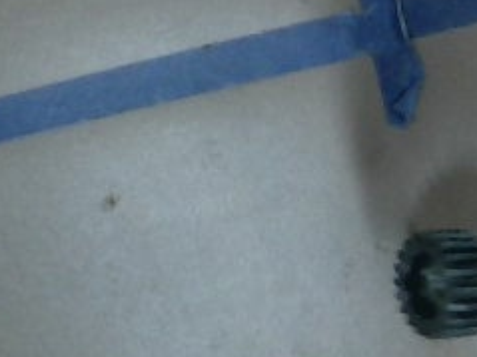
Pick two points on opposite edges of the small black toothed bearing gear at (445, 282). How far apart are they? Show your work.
Actual span ~ 2.2 cm
Edge pixels: (438, 229), (453, 336)
Span in the image = sqrt((453 - 438)**2 + (336 - 229)**2) = 108 px
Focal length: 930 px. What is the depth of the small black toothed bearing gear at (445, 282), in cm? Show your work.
Depth = focal length * actual span / span in the image = 930 * 2.2 / 108 = 18.9 cm
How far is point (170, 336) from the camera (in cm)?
21.7
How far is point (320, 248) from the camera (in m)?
0.209
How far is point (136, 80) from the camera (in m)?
0.205
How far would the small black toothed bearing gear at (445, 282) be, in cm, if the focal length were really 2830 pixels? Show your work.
Depth = focal length * actual span / span in the image = 2830 * 2.2 / 108 = 57.6 cm
